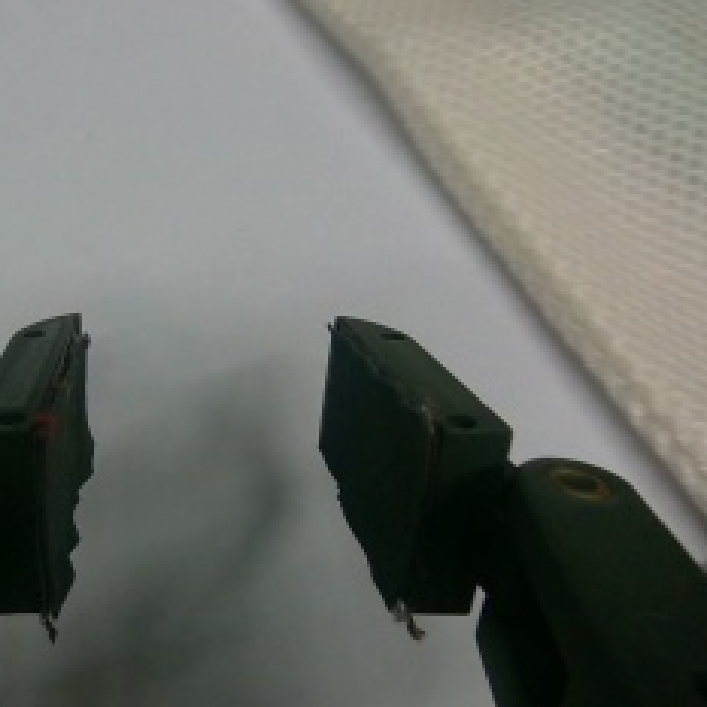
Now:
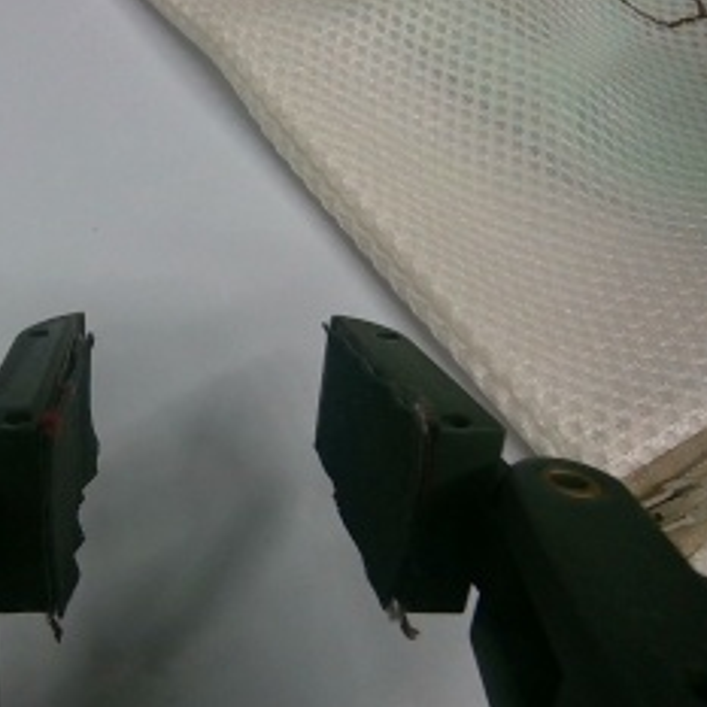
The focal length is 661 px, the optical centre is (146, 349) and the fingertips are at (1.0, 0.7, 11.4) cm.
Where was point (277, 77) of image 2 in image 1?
[439, 92]
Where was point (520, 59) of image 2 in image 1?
[704, 90]
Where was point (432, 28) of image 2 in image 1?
[608, 53]
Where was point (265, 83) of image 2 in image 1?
[426, 97]
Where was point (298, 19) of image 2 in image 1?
[466, 35]
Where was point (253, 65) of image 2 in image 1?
[414, 78]
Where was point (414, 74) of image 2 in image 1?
[584, 98]
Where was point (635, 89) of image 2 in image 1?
out of view
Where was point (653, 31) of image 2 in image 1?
out of view
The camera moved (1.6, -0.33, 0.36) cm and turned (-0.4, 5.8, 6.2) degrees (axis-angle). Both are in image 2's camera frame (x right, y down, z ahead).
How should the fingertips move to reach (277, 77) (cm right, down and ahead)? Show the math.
In image 1: (439, 92)
Lens distortion: small
With the camera's turn undone = (439, 92) rotated by (0.4, -5.8, -6.2) degrees = (335, 70)
Shift in x = 335 - 277 = 58 px
Pixels from centre = 335 - 146 = 189 px
Depth = (focal length * move right - pixels from centre * move ahead) / shift = (661 * 1.6 - 189 * 0.36) / 58 = (1057.6 - 68.04) / 58 = 989.56 / 58 = 17.1 cm
Right of the camera = (x - centre x) * depth / focal length = (277 - 146) * 17.1 / 661 = 3.4 cm
Down from the camera = (y - centre y) * depth / focal length = (77 - 349) * 17.1 / 661 = -7.0 cm
From the fingertips = (right, down, depth) - fingertips = (3.4, -7.0, 17.1) - (1.0, 0.7, 11.4) = (2.4, -7.7, 5.7) cm
Between the fingers? no
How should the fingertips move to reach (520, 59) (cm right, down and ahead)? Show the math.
In image 1: (704, 90)
Lens distortion: small
With the camera's turn undone = (704, 90) rotated by (0.4, -5.8, -6.2) degrees = (571, 52)
Shift in x = 571 - 520 = 51 px
Pixels from centre = 571 - 146 = 425 px
Depth = (focal length * move right - pixels from centre * move ahead) / shift = (661 * 1.6 - 425 * 0.36) / 51 = (1057.6 - 153) / 51 = 904.6 / 51 = 17.7 cm
Right of the camera: about 10.1 cm
Down from the camera: about -7.9 cm
From the fingertips = (right, down, depth) - fingertips = (10.1, -7.9, 17.7) - (1.0, 0.7, 11.4) = (9.1, -8.6, 6.3) cm
Between the fingers? no
